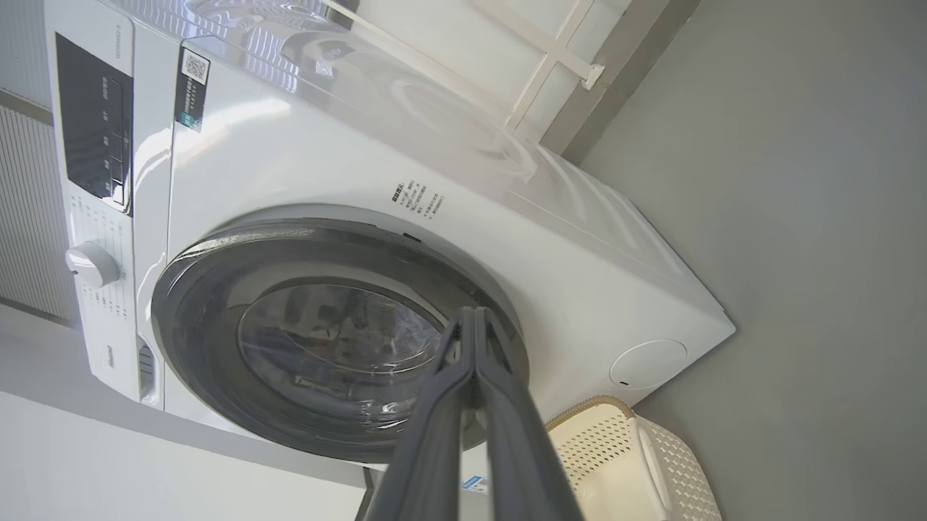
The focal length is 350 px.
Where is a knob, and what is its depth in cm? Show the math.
Pixel: (92, 264)
Edge pixels: (81, 243), (103, 286)
Size in pixels = √((103 − 81)² + (286 − 243)²) = 48 px
True size ≈ 5.1 cm
Depth = focal length × true size ÷ size in pixels = 350 × 5.1 ÷ 48 = 37.2 cm
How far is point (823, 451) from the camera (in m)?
0.331
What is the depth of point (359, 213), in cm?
33.9
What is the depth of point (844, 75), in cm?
45.3
